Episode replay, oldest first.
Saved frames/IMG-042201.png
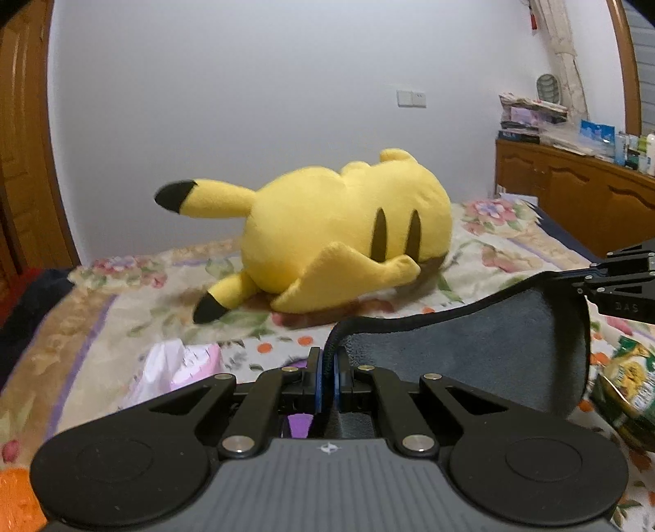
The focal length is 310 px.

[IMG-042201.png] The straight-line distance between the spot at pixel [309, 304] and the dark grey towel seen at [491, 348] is 29.5 cm.
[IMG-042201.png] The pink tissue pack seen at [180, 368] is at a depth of 28.7 cm.
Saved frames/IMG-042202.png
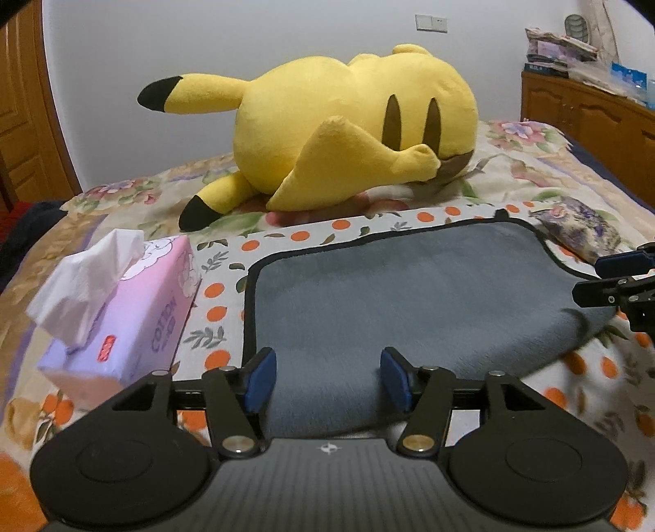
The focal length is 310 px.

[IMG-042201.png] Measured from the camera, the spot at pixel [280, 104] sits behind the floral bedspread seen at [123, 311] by 78.3 cm.
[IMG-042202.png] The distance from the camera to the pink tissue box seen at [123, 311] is 17.8 cm.
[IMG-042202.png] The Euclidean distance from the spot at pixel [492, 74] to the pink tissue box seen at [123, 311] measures 189.7 cm.
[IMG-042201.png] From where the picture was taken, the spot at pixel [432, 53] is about 127.8 cm away.
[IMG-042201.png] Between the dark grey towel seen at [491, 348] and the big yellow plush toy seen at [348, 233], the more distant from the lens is the big yellow plush toy.
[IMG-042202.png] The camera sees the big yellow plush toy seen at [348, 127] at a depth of 29.8 cm.
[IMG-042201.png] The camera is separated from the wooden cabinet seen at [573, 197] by 110.2 cm.
